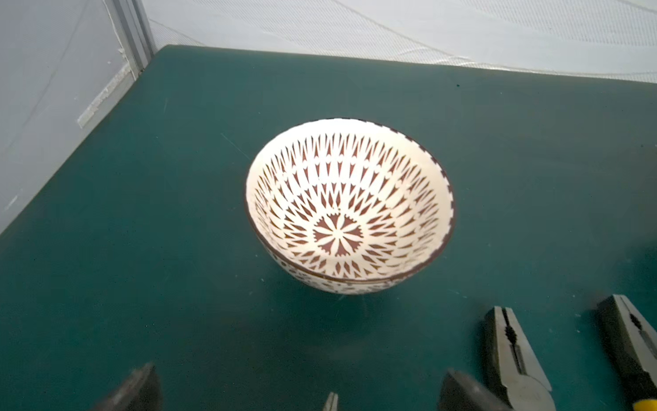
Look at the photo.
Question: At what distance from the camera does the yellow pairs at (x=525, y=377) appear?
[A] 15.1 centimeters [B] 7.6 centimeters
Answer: [A]

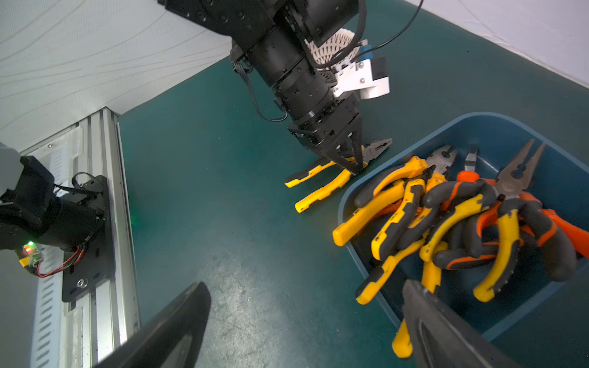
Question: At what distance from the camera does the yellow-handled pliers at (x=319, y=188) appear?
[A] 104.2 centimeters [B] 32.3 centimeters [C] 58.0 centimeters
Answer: [B]

